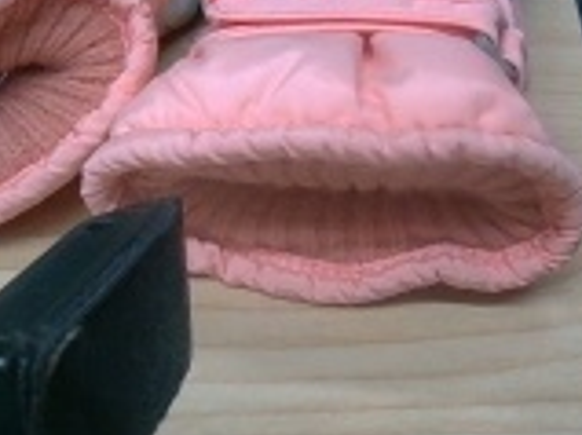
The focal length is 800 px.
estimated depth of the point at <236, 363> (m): 0.165
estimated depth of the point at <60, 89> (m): 0.189
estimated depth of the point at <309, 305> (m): 0.176
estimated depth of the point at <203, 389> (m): 0.161
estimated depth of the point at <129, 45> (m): 0.187
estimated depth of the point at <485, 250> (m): 0.166
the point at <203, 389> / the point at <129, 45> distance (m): 0.079
